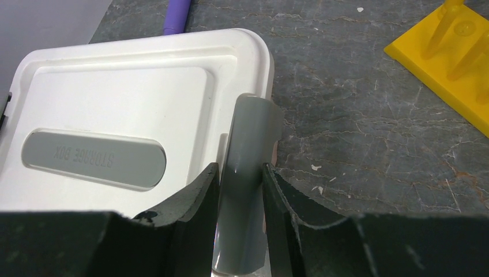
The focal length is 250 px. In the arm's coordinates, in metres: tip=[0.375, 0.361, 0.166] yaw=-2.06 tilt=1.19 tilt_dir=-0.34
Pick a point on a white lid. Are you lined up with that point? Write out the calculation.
White lid: at (153, 89)
Spot straight below the gripper: (240, 167)
Error right in the image ≈ -0.071 m
Error up in the image ≈ 0.064 m
Image right, in the arm's axes = (cos(yaw), sin(yaw)) = (cos(-2.06), sin(-2.06)) = (-0.470, -0.883)
Image up, in the arm's axes = (-sin(yaw), cos(yaw)) = (0.883, -0.470)
Move = error right × image right + error up × image up = -0.071 × (-0.470, -0.883) + 0.064 × (0.883, -0.470) = (0.090, 0.033) m
Goal = tip + move = (0.375, 0.361) + (0.090, 0.033) = (0.465, 0.394) m
Distance to move = √(0.090² + 0.033²) = 0.096 m
Lined up (within 0.02 m)? 0.096 ≥ 0.02, so no
